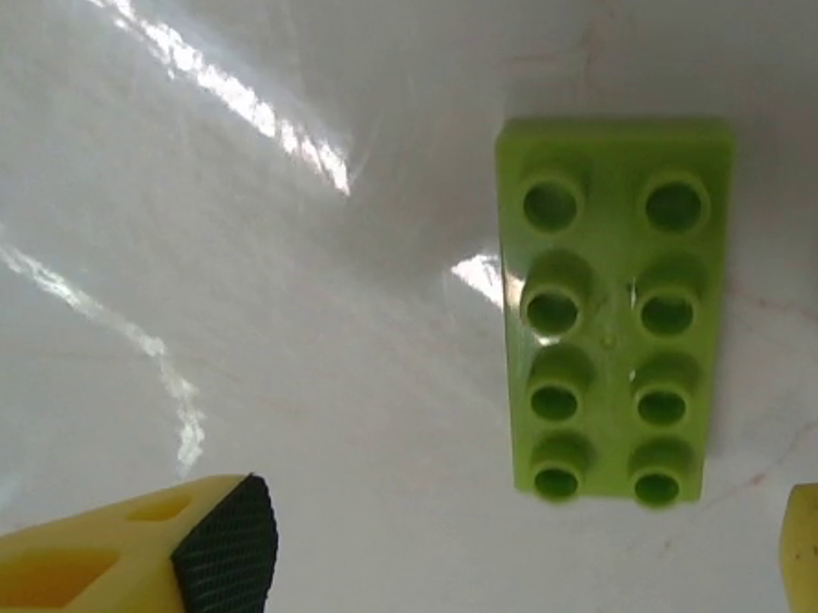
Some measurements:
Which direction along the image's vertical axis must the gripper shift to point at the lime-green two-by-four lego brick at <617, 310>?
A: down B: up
B
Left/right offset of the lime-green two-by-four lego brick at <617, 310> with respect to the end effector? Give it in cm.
Right 1.4 centimeters.
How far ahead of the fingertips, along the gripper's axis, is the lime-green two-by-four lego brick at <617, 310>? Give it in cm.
2.5 centimeters.
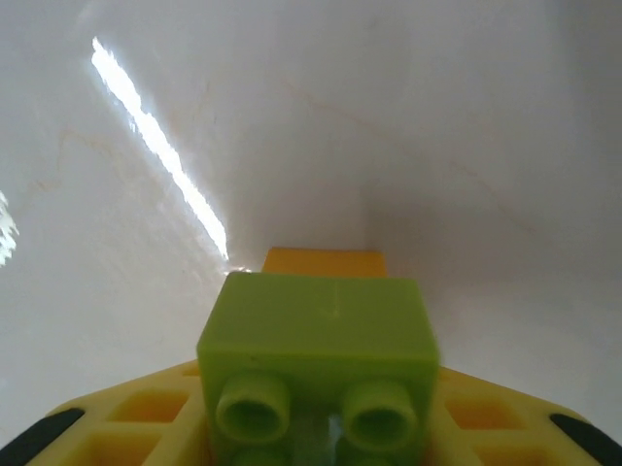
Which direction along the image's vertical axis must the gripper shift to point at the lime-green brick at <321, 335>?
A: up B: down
A
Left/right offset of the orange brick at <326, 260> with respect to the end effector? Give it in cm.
Right 0.3 centimeters.
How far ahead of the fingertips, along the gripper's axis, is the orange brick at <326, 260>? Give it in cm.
1.9 centimeters.
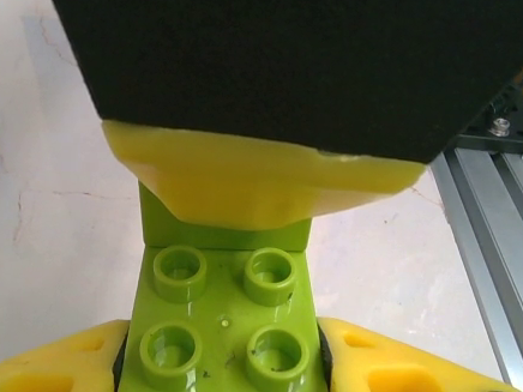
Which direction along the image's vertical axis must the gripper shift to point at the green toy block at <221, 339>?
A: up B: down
A
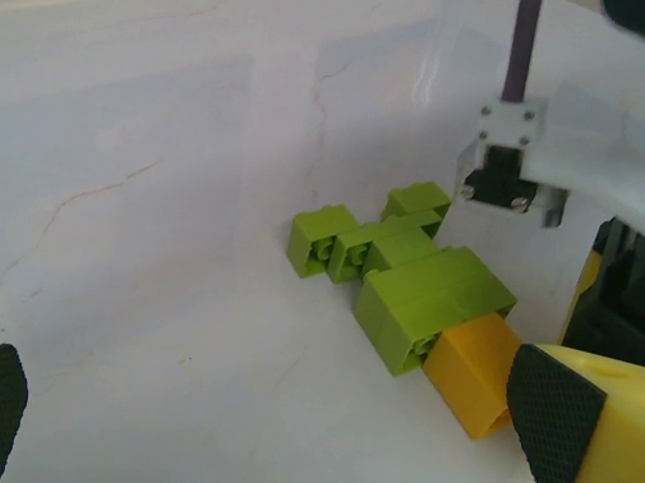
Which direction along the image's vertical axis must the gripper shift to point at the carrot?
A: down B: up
A
